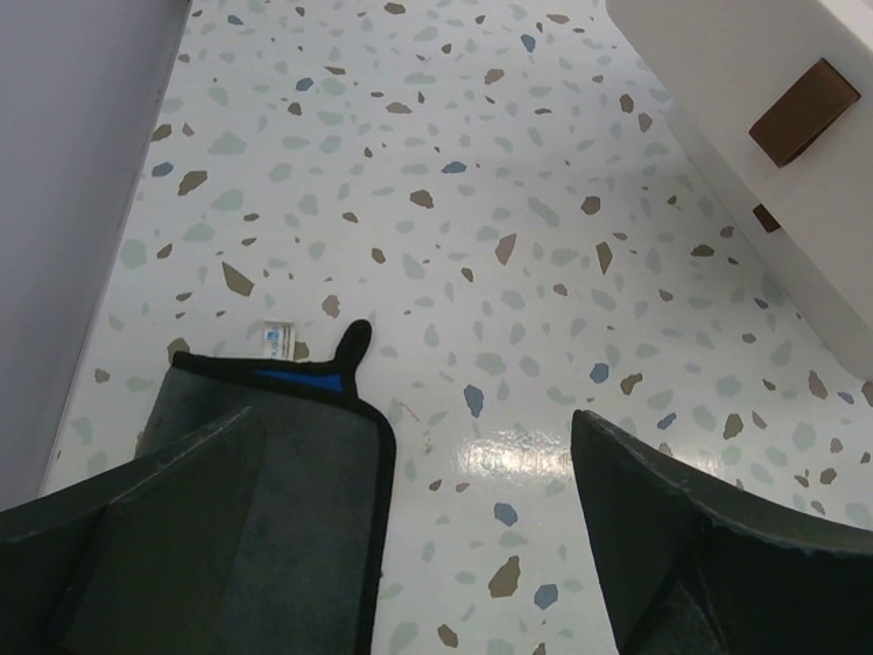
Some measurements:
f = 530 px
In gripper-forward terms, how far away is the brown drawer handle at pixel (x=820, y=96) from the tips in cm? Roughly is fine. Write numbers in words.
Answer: eleven centimetres
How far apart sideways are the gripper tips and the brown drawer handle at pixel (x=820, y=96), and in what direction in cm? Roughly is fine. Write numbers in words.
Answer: right by fifteen centimetres
